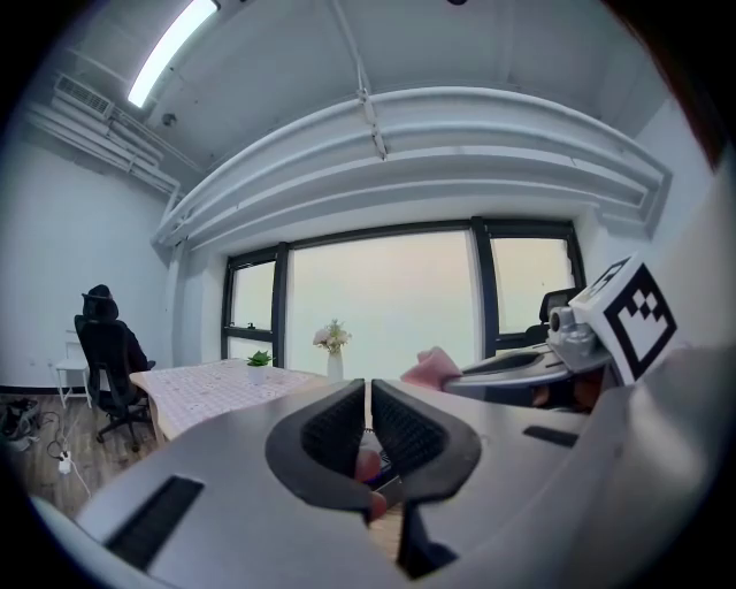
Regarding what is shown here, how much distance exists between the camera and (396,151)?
83.5cm

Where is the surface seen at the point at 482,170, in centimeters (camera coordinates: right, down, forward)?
(76.0, -82.5, 87.8)

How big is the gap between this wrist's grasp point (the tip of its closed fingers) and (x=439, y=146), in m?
1.17

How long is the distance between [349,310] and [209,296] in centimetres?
174.3

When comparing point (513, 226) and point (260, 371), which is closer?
point (260, 371)

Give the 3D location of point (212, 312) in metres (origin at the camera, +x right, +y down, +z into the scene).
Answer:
(-1.844, 0.200, 1.663)

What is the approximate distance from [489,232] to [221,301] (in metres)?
2.86

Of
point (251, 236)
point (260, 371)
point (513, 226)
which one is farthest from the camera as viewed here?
point (251, 236)

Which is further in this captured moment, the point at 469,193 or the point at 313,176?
the point at 313,176

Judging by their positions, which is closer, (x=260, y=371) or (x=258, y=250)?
(x=260, y=371)

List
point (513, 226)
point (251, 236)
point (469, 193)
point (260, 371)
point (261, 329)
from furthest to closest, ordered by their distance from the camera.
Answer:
point (261, 329), point (251, 236), point (513, 226), point (469, 193), point (260, 371)

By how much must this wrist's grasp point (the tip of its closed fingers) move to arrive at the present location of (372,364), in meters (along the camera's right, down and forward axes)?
(0.028, 0.469, 1.162)

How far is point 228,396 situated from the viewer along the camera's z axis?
567mm

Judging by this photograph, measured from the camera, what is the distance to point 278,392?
681 mm

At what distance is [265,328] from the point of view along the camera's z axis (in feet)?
5.45

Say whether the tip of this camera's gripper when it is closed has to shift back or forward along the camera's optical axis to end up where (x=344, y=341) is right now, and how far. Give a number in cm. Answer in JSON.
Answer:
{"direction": "forward", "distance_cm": 65.8}

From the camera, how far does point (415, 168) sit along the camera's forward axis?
97.4 cm

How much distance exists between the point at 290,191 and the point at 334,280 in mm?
807

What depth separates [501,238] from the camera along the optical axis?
109.4 cm

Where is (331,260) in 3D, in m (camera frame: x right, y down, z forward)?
(-0.312, -0.308, 1.495)

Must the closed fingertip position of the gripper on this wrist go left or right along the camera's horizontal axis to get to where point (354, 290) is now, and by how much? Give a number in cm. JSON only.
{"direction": "left", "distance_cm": 10.8}

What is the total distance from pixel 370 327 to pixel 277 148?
1.34 metres

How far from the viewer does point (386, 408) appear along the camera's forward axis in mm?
86

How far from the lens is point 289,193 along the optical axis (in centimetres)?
120.6

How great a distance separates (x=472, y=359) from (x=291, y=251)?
1.82m

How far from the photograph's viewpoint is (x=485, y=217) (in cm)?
110.4

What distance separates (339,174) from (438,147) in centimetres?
65.5
